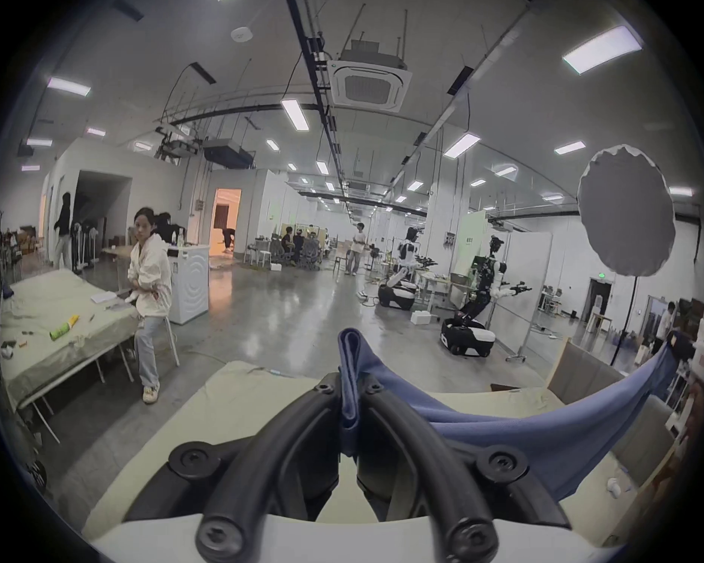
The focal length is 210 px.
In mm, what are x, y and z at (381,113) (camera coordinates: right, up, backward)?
(907, 5142, -5168)

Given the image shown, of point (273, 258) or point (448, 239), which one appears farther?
point (273, 258)

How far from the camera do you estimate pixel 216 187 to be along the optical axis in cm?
613.3

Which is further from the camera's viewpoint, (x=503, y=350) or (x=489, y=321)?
(x=489, y=321)

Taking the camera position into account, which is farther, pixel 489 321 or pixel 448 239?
pixel 448 239

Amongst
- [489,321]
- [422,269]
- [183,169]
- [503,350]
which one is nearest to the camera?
[503,350]

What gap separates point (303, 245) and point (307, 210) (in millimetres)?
1723

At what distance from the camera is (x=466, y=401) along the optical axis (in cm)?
88.5

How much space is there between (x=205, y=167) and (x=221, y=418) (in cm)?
812.0

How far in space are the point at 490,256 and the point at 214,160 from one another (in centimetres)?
755.6

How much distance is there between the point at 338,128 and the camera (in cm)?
639.5

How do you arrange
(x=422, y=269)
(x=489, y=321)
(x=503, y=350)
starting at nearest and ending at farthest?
1. (x=503, y=350)
2. (x=489, y=321)
3. (x=422, y=269)

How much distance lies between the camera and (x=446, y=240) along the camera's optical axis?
5.748m

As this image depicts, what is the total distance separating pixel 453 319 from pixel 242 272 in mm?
4863

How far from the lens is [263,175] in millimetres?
6108

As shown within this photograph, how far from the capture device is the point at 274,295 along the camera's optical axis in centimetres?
367.8

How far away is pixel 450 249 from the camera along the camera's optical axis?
575.6 centimetres

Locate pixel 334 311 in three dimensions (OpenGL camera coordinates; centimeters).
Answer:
(-28.3, -48.9, -339.3)

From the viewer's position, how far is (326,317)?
3.112m

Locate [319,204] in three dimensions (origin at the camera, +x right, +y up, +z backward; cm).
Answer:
(-123.2, 292.4, -769.7)

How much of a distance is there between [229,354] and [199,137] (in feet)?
23.976

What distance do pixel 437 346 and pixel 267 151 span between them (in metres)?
8.987

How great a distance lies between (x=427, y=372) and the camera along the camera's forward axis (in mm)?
1981
